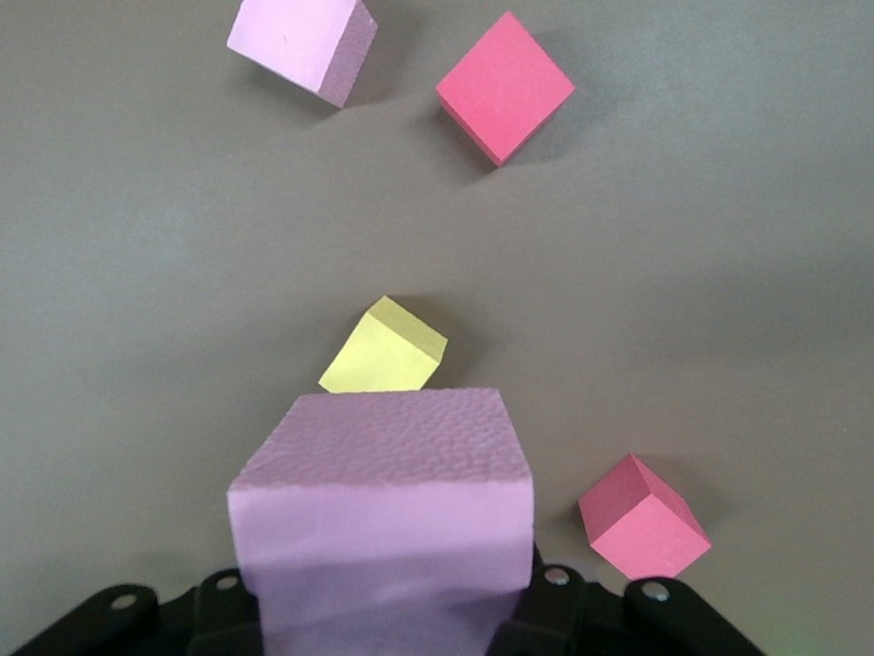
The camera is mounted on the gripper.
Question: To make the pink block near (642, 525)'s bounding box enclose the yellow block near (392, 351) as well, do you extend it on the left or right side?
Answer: left

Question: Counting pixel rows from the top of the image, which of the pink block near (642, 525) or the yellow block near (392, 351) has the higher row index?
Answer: the pink block

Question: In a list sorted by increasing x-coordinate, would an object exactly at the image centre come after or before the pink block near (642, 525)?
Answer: before

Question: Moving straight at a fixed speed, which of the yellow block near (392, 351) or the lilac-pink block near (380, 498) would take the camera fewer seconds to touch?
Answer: the lilac-pink block

